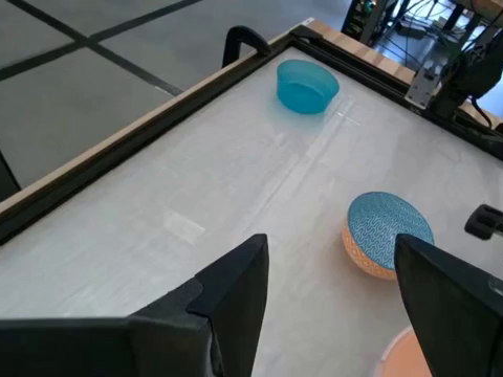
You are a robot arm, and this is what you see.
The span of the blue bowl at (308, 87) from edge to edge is 11 cm.
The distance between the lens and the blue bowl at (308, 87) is 61 cm.
